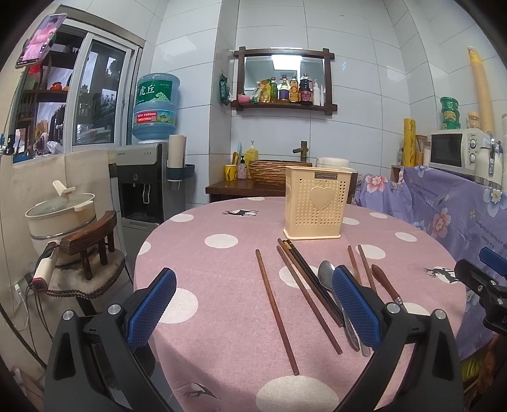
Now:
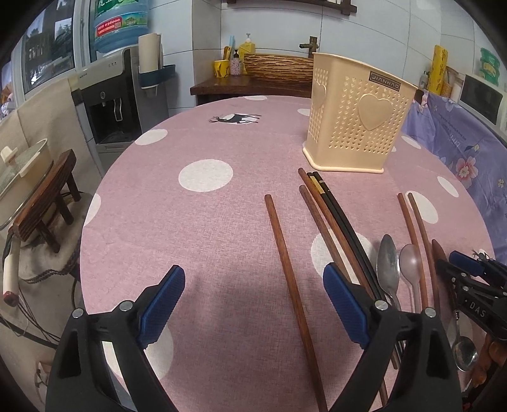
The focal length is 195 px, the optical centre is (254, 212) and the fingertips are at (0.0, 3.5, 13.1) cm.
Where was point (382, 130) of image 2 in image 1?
[331, 208]
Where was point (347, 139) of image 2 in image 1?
[307, 217]
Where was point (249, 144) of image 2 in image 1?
[249, 228]
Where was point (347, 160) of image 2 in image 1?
[310, 231]
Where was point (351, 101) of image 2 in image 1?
[305, 193]
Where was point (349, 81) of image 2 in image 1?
[302, 181]
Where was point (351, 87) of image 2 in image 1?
[304, 185]
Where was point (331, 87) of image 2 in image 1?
[292, 187]
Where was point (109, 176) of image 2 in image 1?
[154, 235]
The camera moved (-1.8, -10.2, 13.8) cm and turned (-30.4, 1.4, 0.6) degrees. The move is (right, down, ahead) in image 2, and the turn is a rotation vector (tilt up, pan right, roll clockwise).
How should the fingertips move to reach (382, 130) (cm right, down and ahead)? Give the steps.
Match in image 1: (331, 208)
Lens distortion: too large to triangulate
Depth ≈ 20.5 cm
Right of the camera ≈ 17.5 cm
Down from the camera ≈ -11.1 cm
From the fingertips = (right, down, depth) − fingertips = (17.5, -11.1, 20.5) − (0.0, 3.5, 13.1) = (17.5, -14.6, 7.4) cm
Would the fingertips close on that exact spot? no
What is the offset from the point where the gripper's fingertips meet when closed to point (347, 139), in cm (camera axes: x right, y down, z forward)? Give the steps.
Match in image 1: (307, 217)
Lens distortion: too large to triangulate
Depth ≈ 21.8 cm
Right of the camera ≈ 12.1 cm
Down from the camera ≈ -9.5 cm
From the fingertips = (right, down, depth) − fingertips = (12.1, -9.5, 21.8) − (0.0, 3.5, 13.1) = (12.1, -13.0, 8.7) cm
Would the fingertips close on that exact spot? no
